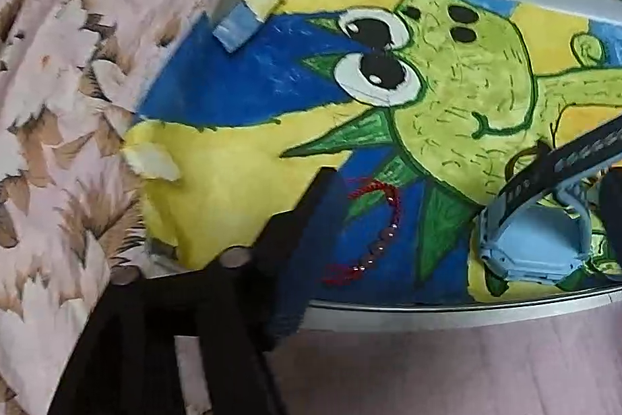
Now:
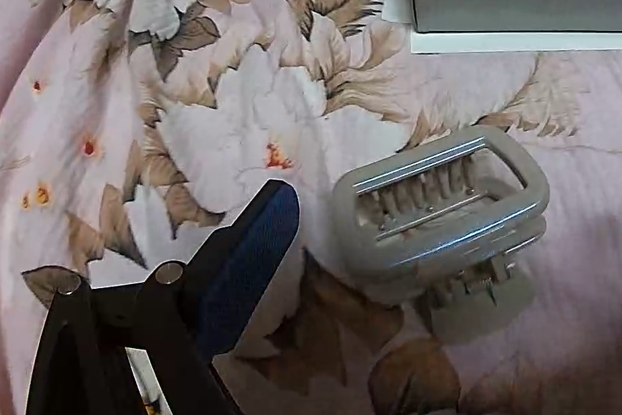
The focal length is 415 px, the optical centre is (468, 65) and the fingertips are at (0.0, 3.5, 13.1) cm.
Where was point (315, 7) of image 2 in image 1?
[91, 223]
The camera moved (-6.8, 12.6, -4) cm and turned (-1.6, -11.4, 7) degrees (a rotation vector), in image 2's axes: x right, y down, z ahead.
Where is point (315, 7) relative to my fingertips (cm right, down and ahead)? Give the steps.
Match in image 1: (91, 223)
Lens distortion: too large to triangulate
Depth: about 20.5 cm
Right of the camera: about -8.0 cm
Down from the camera: about -3.1 cm
Offset = (right, down, depth) - fingertips = (-8.0, -3.1, 20.5) - (0.0, 3.5, 13.1) = (-8.0, -6.6, 7.4) cm
Would closing now pinch that exact spot? no
